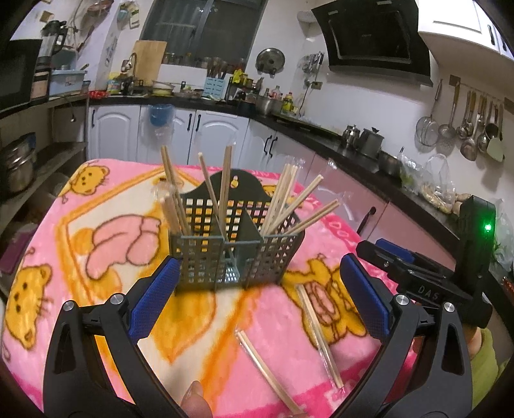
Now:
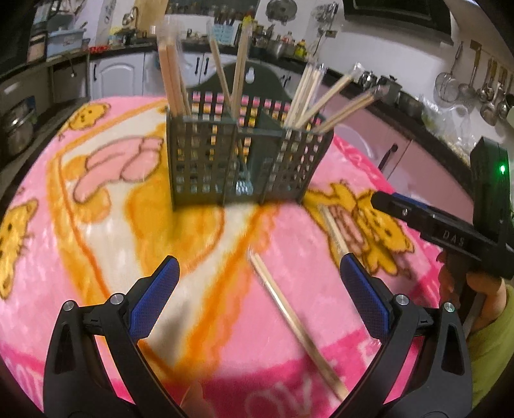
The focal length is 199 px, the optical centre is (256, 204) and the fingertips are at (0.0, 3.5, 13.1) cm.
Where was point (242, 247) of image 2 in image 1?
[231, 326]
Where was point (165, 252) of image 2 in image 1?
[171, 331]
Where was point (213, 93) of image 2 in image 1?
[203, 200]
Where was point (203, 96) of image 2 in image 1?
[195, 202]
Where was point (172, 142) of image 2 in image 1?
[173, 246]
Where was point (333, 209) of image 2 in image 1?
[309, 285]
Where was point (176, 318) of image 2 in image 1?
[184, 377]
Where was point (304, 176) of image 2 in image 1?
[281, 265]
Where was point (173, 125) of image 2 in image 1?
[173, 239]
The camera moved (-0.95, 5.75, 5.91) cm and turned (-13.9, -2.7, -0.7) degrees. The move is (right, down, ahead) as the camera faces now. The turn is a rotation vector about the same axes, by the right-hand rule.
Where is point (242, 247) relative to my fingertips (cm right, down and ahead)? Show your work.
In image 1: (231, 326)
Lens distortion: too large to triangulate
Estimated depth ≈ 20.2 cm
Right of the camera = (x - centre x) * depth / focal length = (242 - 256) * 20.2 / 199 = -1.4 cm
Down from the camera = (y - centre y) * depth / focal length = (247 - 204) * 20.2 / 199 = 4.4 cm
Offset = (right, down, depth) - fingertips = (-1.4, 4.4, 20.2) - (0.0, 3.5, 13.1) = (-1.4, 0.9, 7.1) cm
If I closed now, would that point be between the fingertips? no
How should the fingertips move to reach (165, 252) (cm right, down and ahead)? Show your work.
In image 1: (171, 331)
Lens distortion: too large to triangulate
Estimated depth ≈ 17.5 cm
Right of the camera ≈ -8.9 cm
Down from the camera ≈ 4.7 cm
Offset = (right, down, depth) - fingertips = (-8.9, 4.7, 17.5) - (0.0, 3.5, 13.1) = (-8.9, 1.2, 4.4) cm
If I closed now, would that point be between the fingertips? no
